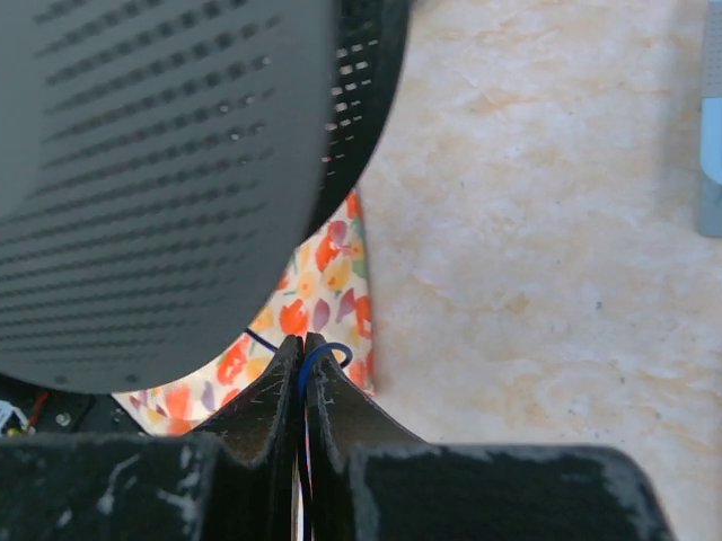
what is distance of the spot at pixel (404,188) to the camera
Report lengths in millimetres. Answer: ~479 millimetres
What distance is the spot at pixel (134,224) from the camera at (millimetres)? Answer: ~96 millimetres
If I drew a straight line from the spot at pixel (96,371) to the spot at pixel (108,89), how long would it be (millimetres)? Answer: ~81 millimetres
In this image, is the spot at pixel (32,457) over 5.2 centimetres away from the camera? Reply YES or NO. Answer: NO
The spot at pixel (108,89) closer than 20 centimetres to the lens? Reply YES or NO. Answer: YES
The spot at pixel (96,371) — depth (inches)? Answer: ~5.1 inches
